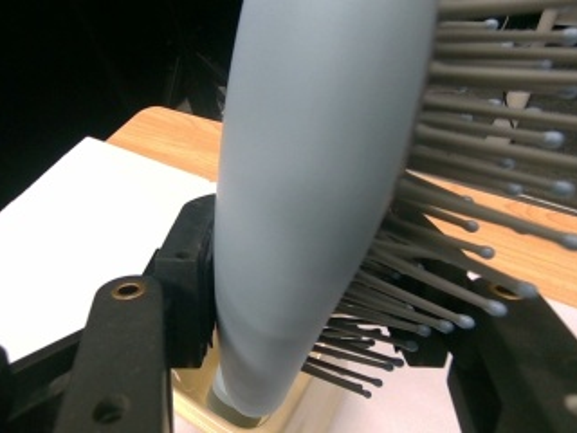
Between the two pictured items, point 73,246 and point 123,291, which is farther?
point 73,246

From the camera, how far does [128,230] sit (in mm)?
359

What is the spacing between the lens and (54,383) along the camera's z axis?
62 mm

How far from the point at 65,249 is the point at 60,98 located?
866 millimetres

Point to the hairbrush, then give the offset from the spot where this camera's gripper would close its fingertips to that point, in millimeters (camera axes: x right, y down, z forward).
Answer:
(314, 181), offset (2, -11, -61)

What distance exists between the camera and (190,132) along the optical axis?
18.70 inches

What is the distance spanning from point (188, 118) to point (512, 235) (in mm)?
381

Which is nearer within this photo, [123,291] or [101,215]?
[123,291]

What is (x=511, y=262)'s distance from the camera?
12.31 inches

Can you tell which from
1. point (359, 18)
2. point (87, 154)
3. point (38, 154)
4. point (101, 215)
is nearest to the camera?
point (359, 18)

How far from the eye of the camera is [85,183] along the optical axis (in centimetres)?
41.1

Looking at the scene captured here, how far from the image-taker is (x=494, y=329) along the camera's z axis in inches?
2.56

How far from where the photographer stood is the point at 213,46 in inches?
52.92

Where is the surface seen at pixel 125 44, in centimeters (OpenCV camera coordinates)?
(-50.6, -53.4, 117.8)

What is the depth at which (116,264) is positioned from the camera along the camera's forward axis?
33.5 centimetres

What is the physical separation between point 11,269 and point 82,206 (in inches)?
3.39

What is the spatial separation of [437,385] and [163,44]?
1385mm

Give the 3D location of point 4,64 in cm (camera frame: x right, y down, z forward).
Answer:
(-66.6, -35.8, 86.9)
